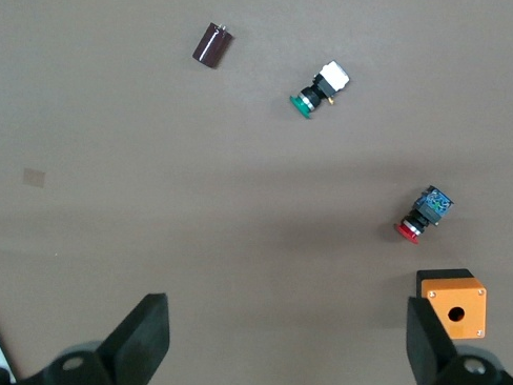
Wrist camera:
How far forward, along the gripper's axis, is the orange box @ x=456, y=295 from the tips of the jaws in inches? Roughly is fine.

14 in.

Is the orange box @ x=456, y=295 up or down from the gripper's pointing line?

Down.

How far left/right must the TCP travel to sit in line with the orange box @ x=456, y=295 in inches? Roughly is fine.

Right by 8 in.

